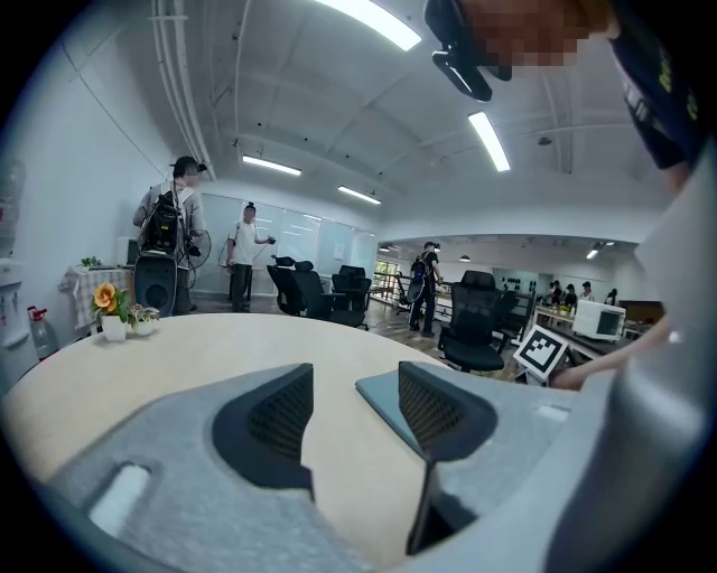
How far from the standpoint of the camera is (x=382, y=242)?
554.9 centimetres

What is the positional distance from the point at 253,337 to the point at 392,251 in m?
5.855

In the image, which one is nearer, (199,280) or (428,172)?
(199,280)

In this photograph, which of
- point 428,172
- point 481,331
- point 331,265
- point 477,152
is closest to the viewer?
point 481,331

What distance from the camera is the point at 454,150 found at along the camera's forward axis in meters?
2.631

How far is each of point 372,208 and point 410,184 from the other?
1.583 meters

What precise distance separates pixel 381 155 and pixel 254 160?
2.683m

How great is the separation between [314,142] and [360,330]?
4.164 metres

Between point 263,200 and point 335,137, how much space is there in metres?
2.277

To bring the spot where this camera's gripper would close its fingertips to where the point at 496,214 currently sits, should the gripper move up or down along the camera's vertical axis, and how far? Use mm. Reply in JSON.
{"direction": "up", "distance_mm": 1479}

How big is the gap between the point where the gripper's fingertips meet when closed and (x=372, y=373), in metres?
0.320

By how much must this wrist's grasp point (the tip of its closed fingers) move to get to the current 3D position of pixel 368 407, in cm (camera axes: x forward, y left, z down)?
(15.2, -1.0, 17.3)

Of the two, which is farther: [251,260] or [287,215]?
[287,215]

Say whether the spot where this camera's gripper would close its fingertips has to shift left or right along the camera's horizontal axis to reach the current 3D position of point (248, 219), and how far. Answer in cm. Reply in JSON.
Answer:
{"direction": "left", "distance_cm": 180.2}

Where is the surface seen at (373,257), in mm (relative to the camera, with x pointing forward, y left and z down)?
(5691, -538, -832)

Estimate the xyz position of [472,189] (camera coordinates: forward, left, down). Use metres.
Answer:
(3.225, -2.680, -2.177)

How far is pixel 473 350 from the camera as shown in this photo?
4.035ft

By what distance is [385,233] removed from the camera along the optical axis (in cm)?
545.7

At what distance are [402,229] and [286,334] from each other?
4.985 metres

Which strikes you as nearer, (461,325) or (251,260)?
(461,325)

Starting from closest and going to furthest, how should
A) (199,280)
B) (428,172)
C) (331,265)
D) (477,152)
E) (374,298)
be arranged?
(477,152), (199,280), (428,172), (331,265), (374,298)

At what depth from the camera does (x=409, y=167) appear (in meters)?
3.588

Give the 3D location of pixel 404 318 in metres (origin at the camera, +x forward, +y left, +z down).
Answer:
(3.814, -1.100, 0.846)

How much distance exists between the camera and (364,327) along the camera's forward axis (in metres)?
2.787

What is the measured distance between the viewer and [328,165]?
12.184 feet

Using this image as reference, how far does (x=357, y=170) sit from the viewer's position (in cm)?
376.7

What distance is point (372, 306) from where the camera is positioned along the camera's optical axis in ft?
15.680
